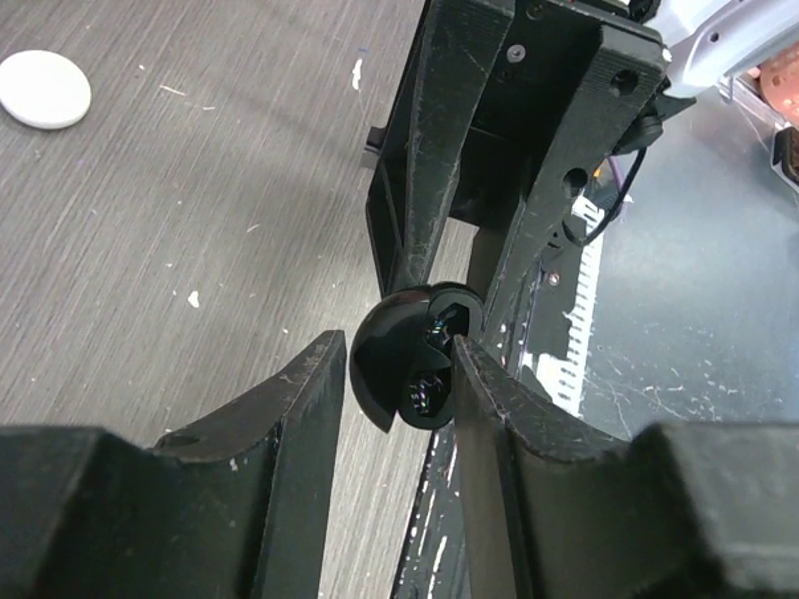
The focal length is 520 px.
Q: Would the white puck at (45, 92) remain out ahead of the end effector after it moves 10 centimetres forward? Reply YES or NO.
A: YES.
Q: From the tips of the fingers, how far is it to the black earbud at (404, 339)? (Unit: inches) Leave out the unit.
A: 0.1
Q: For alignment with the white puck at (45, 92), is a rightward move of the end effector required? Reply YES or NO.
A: NO.
